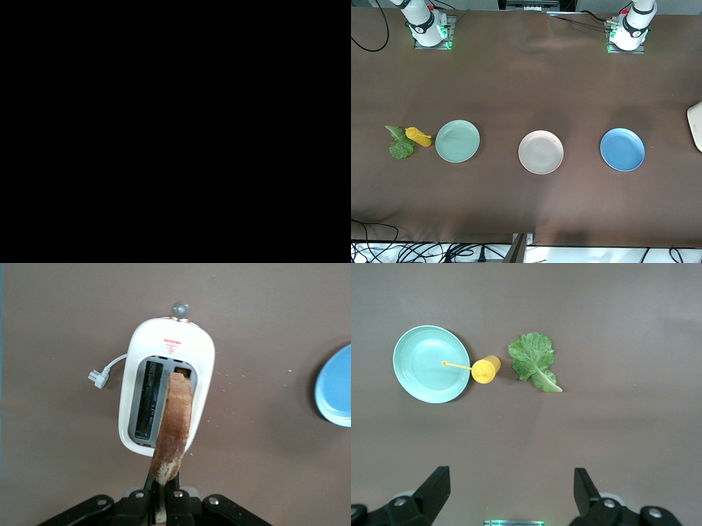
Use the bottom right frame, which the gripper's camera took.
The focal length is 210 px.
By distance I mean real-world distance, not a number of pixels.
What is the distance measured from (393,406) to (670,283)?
792 mm

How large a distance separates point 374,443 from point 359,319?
1.140 ft

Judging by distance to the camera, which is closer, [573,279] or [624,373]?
[573,279]

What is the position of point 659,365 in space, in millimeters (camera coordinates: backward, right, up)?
(-558, 349, 79)

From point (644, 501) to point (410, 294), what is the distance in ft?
2.923

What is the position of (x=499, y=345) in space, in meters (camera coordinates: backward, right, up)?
(-0.552, -0.074, 0.129)

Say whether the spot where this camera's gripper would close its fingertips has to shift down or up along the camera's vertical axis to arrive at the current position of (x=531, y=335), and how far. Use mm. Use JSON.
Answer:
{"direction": "up", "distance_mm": 211}

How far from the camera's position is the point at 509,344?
21.51 inches

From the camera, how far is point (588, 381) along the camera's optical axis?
571 mm

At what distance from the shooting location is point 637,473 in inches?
25.03

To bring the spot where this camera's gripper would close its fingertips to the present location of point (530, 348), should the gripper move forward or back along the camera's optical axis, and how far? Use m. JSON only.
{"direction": "forward", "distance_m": 0.373}

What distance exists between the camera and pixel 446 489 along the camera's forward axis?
146 millimetres

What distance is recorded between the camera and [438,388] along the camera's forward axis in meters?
0.573

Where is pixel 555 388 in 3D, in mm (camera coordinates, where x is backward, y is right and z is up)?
(-552, 70, 17)

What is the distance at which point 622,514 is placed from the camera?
9.9cm

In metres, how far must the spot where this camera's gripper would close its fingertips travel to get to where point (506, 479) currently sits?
0.523

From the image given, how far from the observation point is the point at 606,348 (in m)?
0.549

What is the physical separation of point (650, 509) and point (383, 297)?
2.193 ft

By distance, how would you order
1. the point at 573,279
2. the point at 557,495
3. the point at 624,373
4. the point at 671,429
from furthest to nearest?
the point at 557,495
the point at 671,429
the point at 624,373
the point at 573,279

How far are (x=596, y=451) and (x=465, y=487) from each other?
0.415 metres

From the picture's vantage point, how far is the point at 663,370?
22.06 inches

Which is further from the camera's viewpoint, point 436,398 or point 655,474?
point 655,474

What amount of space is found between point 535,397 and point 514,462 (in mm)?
211

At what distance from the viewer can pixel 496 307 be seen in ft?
1.733

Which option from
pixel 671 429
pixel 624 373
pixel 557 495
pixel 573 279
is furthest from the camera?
pixel 557 495

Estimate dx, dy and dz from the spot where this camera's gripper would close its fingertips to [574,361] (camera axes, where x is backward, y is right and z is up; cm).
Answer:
(-39.5, 13.5, 14.8)
